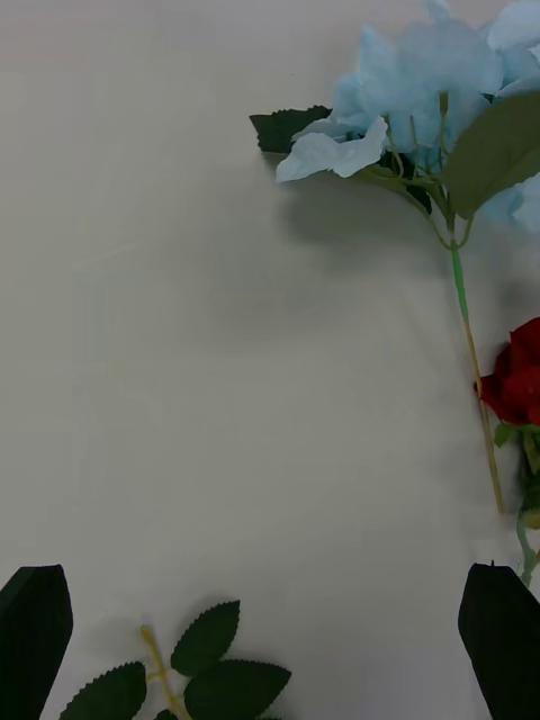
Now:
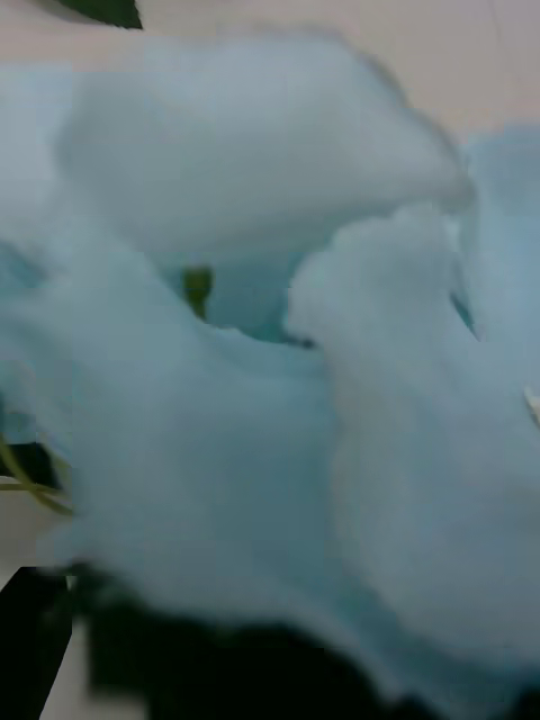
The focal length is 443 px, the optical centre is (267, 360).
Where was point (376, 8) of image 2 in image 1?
out of view
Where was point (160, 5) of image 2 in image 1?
out of view
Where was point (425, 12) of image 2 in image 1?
out of view
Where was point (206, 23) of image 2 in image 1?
out of view
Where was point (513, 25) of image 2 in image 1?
out of view
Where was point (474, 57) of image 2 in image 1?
out of view
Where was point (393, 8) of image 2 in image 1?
out of view
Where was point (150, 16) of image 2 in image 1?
out of view
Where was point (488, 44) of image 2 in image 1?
out of view
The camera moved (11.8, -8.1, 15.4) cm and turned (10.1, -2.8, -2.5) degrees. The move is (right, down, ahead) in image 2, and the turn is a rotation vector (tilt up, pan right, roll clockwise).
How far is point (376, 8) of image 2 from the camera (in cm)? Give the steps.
In image 1: out of view, so can't triangulate
Estimated depth ~ 19.2 cm
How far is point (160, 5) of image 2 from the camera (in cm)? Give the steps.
In image 1: out of view, so can't triangulate
Estimated depth ~ 17.3 cm
